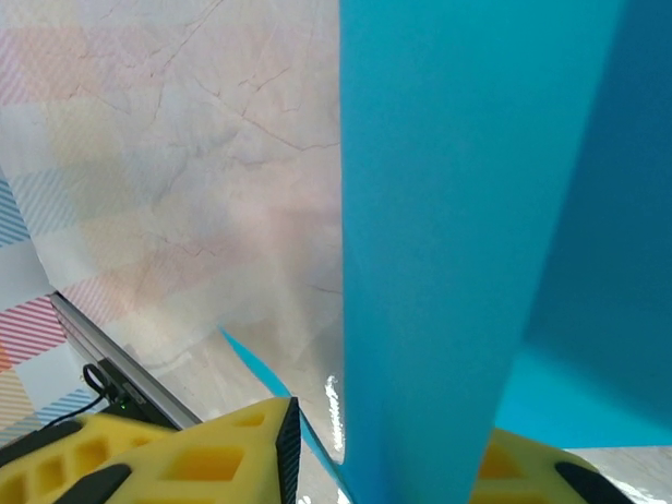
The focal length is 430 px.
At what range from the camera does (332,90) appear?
4.63 inches

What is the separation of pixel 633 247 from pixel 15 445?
0.596 feet

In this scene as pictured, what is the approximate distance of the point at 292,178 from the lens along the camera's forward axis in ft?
0.468

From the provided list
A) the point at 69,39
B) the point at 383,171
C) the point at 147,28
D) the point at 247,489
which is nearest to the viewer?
the point at 247,489

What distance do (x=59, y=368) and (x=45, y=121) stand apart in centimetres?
49.2

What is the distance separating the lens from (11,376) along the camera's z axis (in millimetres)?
613

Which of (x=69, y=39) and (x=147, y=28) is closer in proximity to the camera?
(x=147, y=28)

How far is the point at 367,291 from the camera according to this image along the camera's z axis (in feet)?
0.424

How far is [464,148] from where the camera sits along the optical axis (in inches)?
3.47

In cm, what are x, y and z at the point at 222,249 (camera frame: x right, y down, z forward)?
(-5.2, -0.1, 19.5)

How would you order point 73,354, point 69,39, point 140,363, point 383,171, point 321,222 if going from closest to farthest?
point 383,171 < point 321,222 < point 69,39 < point 140,363 < point 73,354

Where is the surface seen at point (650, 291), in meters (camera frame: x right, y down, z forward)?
(0.058, 0.007, 0.079)

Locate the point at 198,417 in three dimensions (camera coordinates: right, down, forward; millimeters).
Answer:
(-105, 126, 322)

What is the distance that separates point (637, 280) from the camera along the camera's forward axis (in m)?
0.079

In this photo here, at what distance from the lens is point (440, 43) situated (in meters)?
0.088

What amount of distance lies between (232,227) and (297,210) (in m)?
0.046

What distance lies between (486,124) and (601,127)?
0.065 feet

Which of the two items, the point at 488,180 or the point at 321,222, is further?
the point at 321,222

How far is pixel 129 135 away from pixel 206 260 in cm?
7.8

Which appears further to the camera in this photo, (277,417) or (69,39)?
(69,39)

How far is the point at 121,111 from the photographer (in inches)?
8.53

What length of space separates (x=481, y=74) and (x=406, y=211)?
34mm

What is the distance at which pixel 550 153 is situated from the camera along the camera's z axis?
0.263 ft
